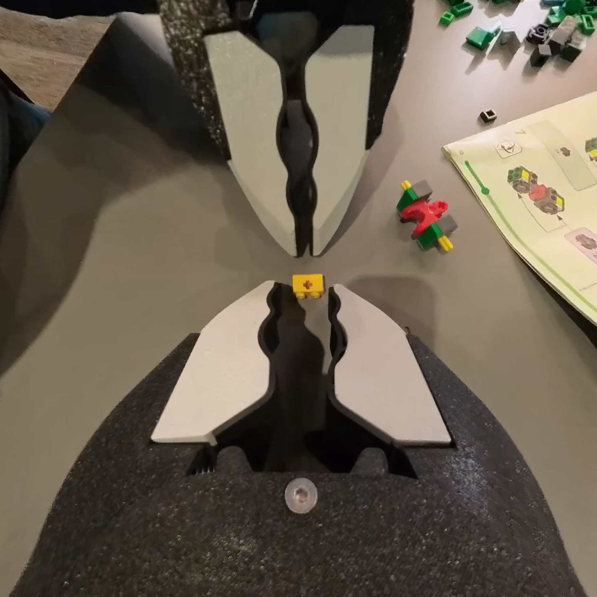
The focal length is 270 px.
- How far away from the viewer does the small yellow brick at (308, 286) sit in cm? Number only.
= 14.9
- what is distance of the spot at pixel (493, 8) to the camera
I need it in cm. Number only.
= 22.2
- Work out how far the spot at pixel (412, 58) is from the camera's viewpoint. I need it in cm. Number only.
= 20.6
